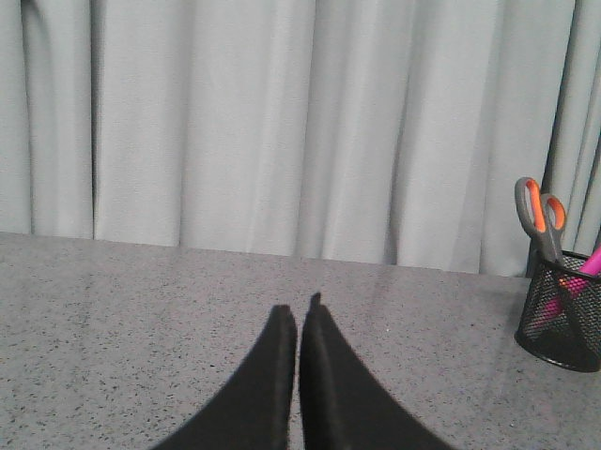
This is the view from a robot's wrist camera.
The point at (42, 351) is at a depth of 0.36 m.
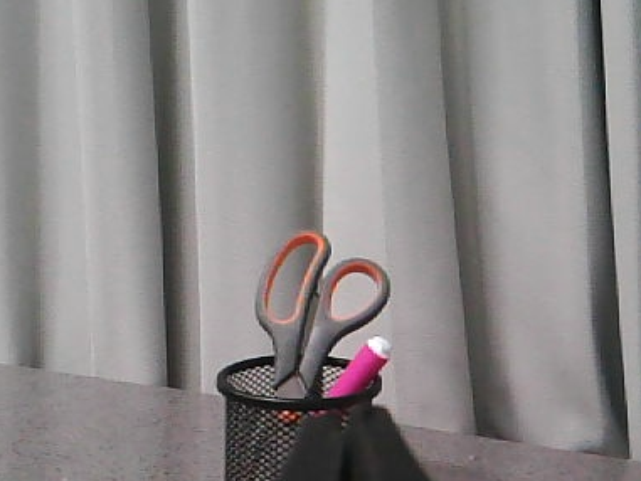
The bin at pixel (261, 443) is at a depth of 0.42 m.
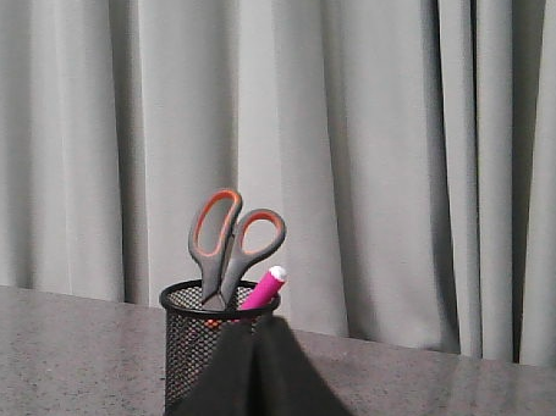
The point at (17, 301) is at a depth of 0.73 m.
